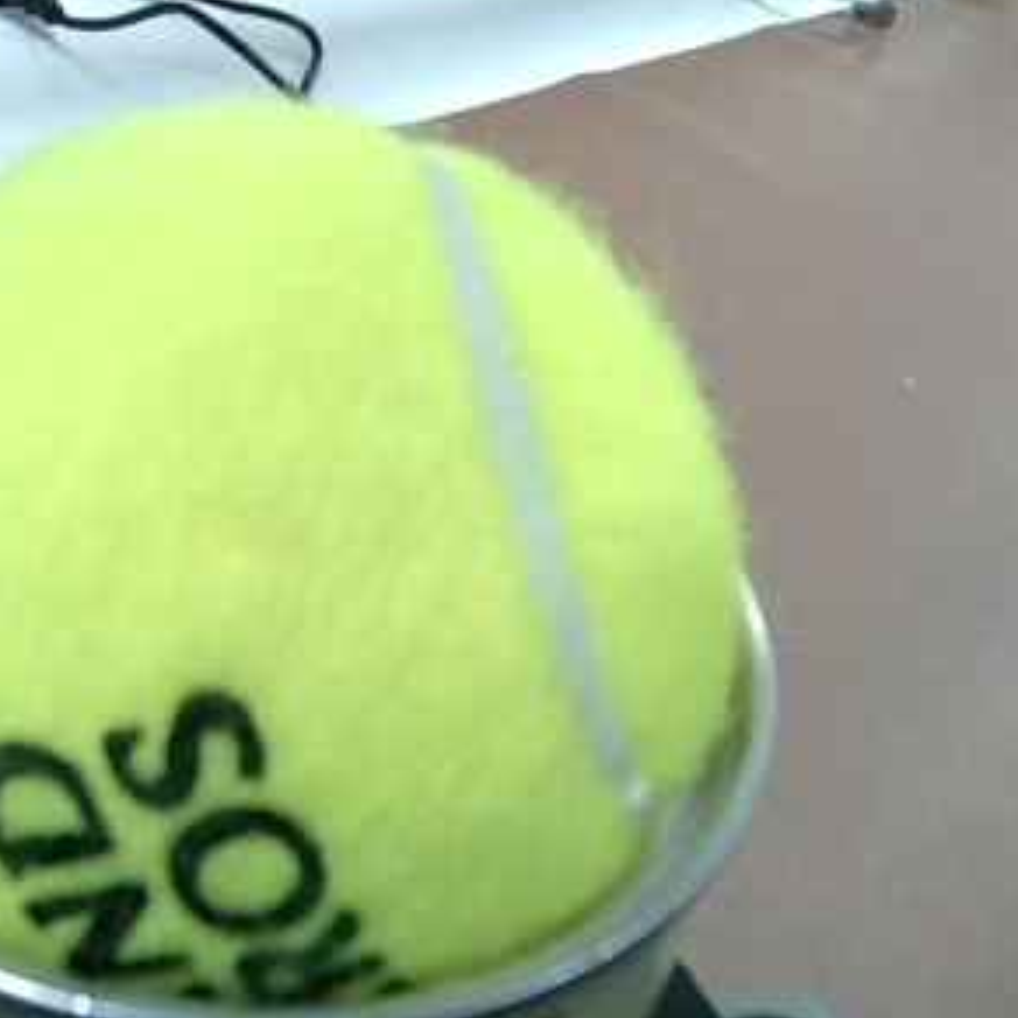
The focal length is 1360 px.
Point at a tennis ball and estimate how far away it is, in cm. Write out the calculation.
Position in the image: (239, 606)
Edges: (184, 996), (317, 111)
Size in the image = √((317 - 184)² + (996 - 111)²) = 895 px
Physical size ≈ 5.4 cm
Depth = focal length · physical size / size in the image = 1360 · 5.4 / 895 = 8.2 cm
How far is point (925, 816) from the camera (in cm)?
35.3
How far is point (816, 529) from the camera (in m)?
0.444
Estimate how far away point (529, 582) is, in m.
0.078
